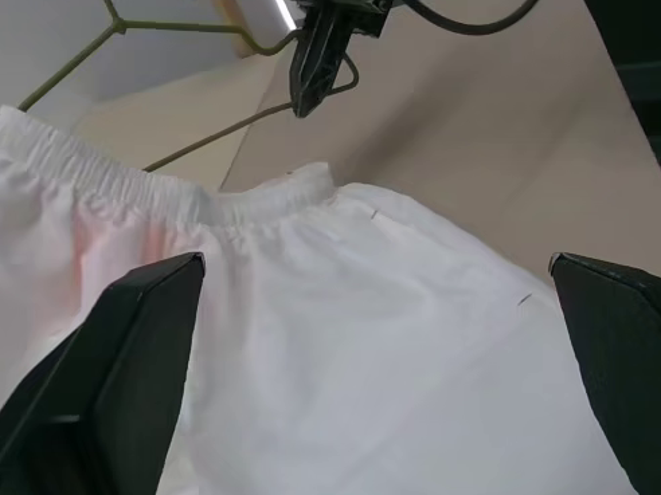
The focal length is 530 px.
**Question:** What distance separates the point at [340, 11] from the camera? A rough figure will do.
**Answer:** around 13 inches

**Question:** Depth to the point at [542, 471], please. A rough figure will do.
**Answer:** around 9 inches

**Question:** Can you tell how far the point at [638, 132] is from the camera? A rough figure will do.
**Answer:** around 15 inches

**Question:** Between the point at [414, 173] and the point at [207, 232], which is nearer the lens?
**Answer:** the point at [207, 232]

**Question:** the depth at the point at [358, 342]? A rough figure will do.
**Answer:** around 13 inches

